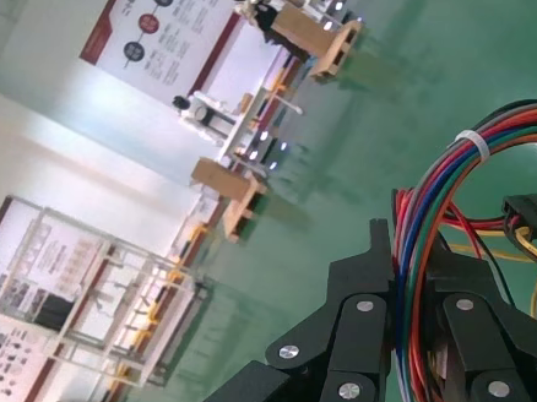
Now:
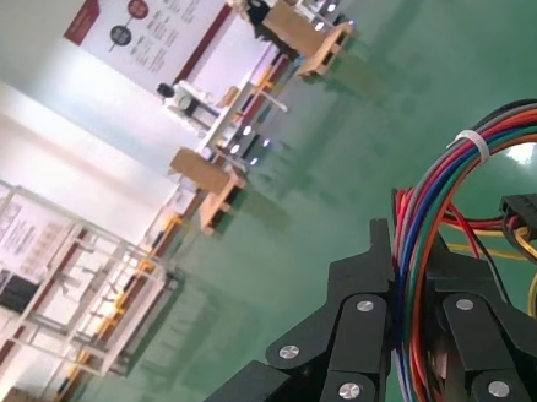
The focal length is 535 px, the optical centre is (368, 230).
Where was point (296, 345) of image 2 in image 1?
on the gripper
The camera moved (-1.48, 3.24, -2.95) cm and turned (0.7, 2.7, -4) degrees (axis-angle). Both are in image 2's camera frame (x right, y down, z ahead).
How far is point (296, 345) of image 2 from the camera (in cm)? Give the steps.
Same point in image 1: it moves with the camera, so can't triangulate
Depth by eye ≈ 10.9 cm
